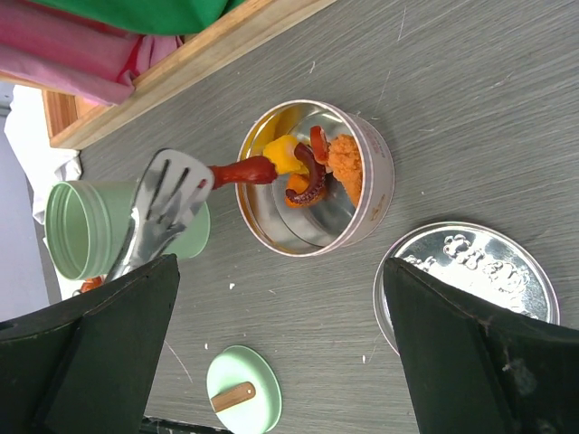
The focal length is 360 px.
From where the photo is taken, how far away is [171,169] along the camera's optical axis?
0.245 m

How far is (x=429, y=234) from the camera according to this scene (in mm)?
304

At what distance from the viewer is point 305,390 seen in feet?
1.304

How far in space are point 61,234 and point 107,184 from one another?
9.2 cm

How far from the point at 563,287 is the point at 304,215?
0.224 meters

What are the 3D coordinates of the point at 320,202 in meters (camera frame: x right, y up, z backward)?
(0.037, 0.019, -0.364)

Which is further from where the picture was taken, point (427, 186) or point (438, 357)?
point (427, 186)

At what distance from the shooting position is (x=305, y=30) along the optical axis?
1.184 ft

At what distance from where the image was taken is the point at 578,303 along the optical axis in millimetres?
251

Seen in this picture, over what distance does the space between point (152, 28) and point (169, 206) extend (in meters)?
0.260

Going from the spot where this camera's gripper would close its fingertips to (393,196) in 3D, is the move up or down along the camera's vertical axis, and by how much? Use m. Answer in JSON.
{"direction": "up", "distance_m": 0.040}

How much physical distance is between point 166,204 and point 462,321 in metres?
0.206

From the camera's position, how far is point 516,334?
6.9cm

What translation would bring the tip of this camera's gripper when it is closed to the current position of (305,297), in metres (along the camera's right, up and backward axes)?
(0.025, -0.066, -0.238)

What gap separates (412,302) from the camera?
11.6 centimetres

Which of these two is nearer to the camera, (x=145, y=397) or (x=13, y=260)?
(x=145, y=397)

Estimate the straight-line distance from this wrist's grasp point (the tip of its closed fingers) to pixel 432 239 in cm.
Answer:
20.0

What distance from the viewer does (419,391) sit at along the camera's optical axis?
0.111 meters

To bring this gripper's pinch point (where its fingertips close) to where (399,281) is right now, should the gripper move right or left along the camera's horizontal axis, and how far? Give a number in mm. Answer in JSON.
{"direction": "right", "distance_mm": 44}

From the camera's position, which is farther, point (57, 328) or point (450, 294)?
point (450, 294)

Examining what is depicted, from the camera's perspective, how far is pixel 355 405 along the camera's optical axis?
0.362 m

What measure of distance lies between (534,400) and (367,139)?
0.246 meters

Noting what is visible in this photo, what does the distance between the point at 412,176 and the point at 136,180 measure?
1.392 ft

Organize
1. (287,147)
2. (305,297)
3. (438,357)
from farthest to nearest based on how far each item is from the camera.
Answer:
(305,297)
(287,147)
(438,357)

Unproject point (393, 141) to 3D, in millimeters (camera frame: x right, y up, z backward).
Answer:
(98, 71, -318)

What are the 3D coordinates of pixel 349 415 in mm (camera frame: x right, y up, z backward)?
(68, -202, -367)

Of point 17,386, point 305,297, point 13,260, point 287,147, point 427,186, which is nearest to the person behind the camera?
point 17,386
